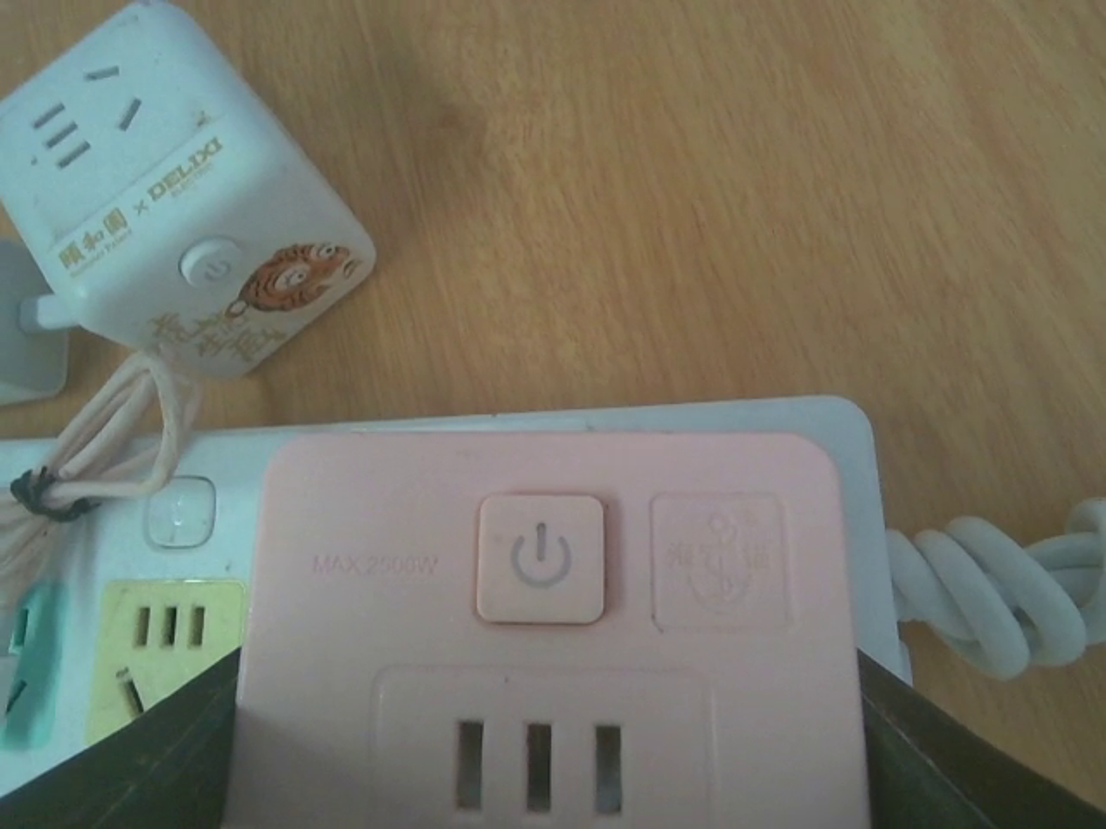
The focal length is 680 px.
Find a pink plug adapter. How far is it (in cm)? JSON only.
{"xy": [574, 631], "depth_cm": 6.6}
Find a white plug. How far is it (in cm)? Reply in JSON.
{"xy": [175, 216], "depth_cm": 13.2}
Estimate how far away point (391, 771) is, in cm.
6.3
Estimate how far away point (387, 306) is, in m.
0.183
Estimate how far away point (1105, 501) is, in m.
0.137
